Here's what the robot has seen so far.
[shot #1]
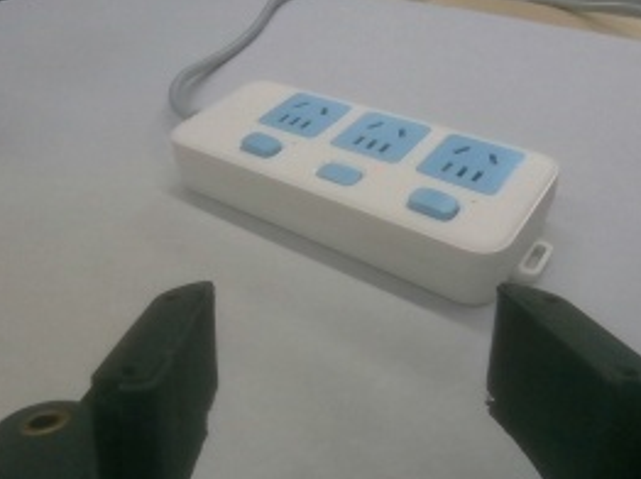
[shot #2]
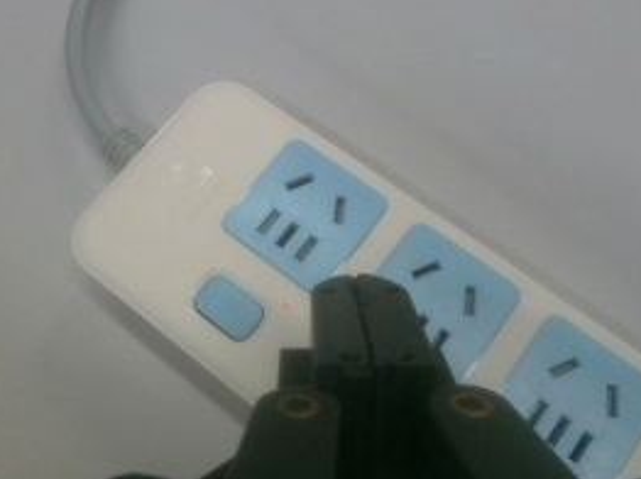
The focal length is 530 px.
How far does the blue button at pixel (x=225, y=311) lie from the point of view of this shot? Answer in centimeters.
13.9 centimetres
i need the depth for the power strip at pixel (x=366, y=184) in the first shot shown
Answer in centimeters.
21.2 centimetres
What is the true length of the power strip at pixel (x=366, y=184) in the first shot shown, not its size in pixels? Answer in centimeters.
16.5 centimetres
